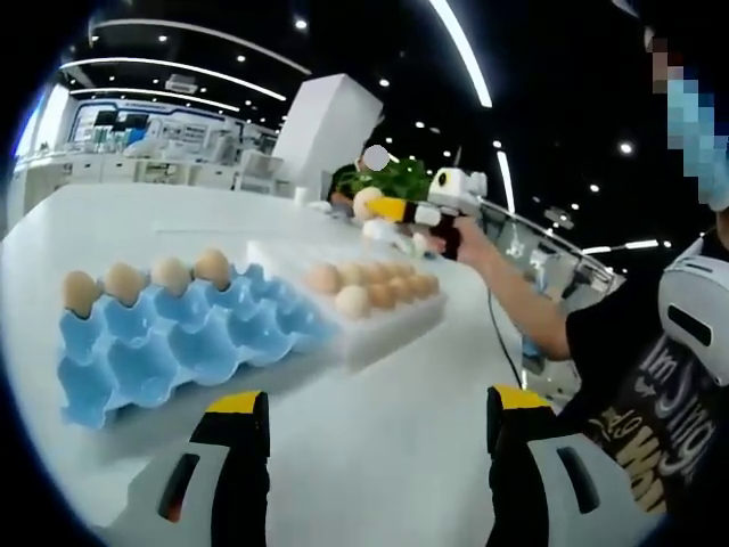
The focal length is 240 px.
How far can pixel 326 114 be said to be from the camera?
2.740 metres

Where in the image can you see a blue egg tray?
[170, 353]

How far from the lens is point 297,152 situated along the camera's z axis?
3.002 m

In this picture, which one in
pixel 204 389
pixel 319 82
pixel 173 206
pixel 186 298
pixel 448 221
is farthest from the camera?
pixel 319 82

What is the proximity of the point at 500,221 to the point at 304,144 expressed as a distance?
518.5cm

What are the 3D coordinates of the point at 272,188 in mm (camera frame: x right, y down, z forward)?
(-1282, -1162, 2756)

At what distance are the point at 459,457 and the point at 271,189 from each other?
3190mm

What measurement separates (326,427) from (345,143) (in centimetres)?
381.1

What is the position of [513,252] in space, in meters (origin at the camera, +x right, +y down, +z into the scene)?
(3.705, -0.715, 5.610)

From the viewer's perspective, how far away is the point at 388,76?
261.8 centimetres

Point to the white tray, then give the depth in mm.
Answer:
(386, 331), 265 mm

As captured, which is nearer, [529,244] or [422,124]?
[422,124]

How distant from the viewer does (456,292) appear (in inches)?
24.95

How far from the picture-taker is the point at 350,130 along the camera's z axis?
317.9cm

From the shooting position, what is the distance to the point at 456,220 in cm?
34.3

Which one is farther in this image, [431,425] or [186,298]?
[431,425]

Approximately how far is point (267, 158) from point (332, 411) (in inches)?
124.52

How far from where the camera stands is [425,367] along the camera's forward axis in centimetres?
26.5

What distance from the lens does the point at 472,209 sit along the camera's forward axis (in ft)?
1.106

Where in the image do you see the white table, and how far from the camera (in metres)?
(376, 456), 0.138 metres
